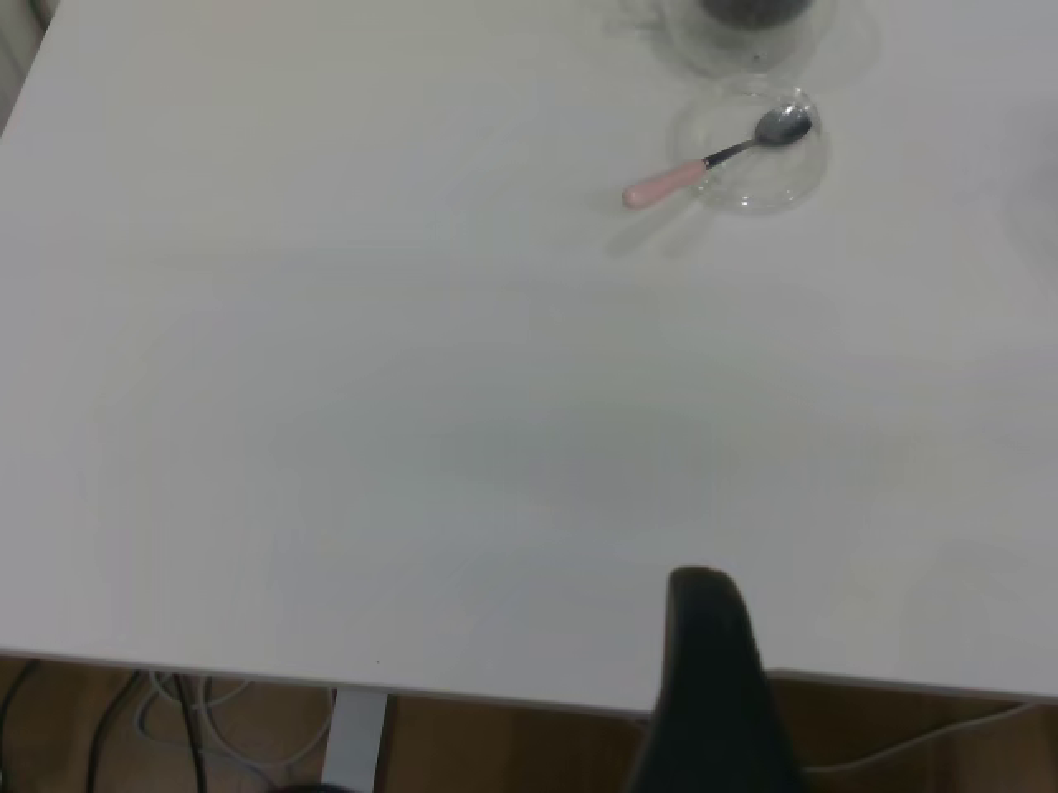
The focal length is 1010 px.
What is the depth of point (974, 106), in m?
0.597
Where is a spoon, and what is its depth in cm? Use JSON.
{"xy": [711, 162], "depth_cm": 57.8}
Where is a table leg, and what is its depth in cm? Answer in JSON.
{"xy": [356, 745], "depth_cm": 145.9}
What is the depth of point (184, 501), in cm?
49.7
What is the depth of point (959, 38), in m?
0.620
